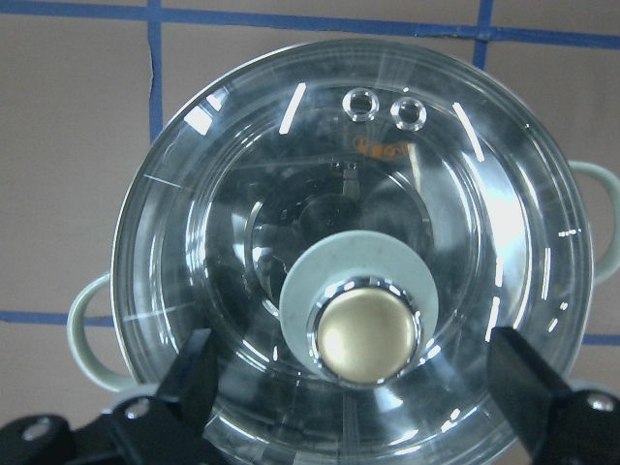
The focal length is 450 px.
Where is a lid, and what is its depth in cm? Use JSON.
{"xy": [450, 202], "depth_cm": 28.4}
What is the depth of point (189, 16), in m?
0.329
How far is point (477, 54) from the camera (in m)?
0.338
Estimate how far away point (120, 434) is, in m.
0.090
